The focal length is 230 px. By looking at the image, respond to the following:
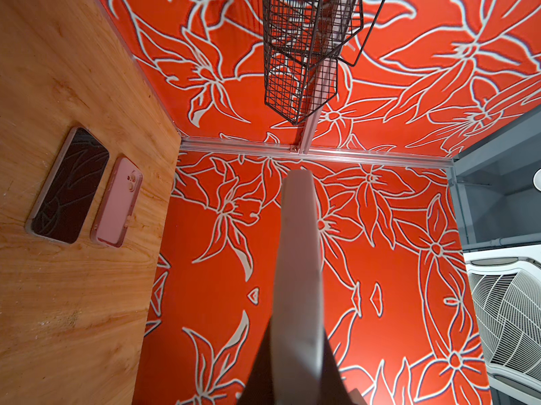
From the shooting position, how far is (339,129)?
2.203 feet

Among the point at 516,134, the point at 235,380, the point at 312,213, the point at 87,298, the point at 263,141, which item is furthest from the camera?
the point at 516,134

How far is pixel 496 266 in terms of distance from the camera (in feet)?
5.368

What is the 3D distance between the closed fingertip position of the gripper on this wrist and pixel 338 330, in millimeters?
658

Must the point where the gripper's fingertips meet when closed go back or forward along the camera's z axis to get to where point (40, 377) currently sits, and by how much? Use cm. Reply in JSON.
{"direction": "forward", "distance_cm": 23.3}

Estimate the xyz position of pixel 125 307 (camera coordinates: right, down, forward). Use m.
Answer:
(-0.291, 0.199, 0.496)

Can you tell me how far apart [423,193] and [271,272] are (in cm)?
58.7

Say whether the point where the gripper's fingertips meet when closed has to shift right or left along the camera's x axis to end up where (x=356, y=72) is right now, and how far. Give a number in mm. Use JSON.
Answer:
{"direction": "right", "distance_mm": 181}

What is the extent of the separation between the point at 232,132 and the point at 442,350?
87.8 cm

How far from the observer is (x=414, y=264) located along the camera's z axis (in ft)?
2.290

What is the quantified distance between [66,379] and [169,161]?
449 mm

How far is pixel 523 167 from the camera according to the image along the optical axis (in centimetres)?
218.3

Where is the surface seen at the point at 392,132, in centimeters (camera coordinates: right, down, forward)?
(37.2, -20.1, 65.9)

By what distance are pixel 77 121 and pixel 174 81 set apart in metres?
0.262

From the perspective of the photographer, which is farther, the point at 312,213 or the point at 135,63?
the point at 135,63

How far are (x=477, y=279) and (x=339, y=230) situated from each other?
6.268 ft

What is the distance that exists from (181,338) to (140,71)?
0.624 metres

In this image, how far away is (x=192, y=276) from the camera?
0.691 meters

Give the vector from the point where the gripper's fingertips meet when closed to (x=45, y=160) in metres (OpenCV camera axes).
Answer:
(-0.287, -0.097, 0.212)

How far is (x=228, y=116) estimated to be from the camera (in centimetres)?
66.2

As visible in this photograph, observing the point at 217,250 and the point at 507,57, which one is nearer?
the point at 507,57

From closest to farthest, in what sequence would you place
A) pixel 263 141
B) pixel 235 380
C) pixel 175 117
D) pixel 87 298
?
1. pixel 87 298
2. pixel 235 380
3. pixel 175 117
4. pixel 263 141

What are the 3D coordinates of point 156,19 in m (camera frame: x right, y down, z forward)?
(-0.202, -0.308, 0.416)

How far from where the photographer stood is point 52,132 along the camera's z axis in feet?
1.031

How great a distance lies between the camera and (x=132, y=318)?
0.523 m

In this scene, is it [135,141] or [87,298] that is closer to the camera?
[87,298]

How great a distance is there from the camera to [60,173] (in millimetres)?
319
